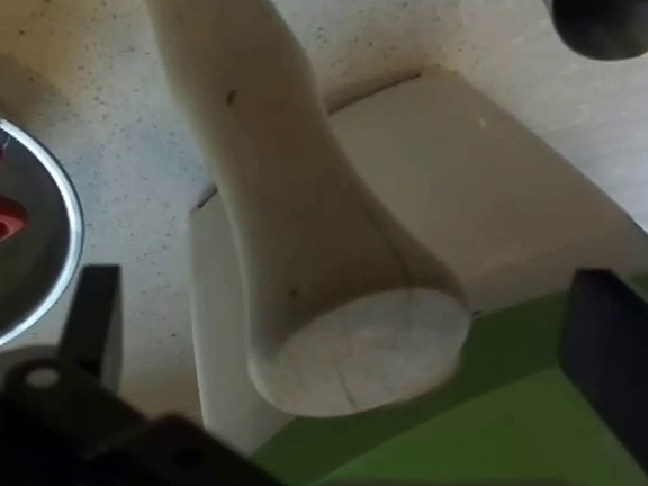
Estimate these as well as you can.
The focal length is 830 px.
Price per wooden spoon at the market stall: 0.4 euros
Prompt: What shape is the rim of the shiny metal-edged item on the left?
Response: Its rim is curved, like part of a circle.

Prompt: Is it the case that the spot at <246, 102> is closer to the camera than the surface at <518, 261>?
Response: yep

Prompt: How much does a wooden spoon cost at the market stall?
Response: A wooden spoon costs 0.4 euros there.

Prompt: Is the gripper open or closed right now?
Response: The gripper is open, with its two dark jaws spread wide apart.

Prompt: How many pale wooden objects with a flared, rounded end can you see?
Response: There is one pale wooden object like that.

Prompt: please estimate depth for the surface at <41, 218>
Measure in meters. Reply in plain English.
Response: The z-distance from the camera to the surface at <41, 218> is 0.391 metres.

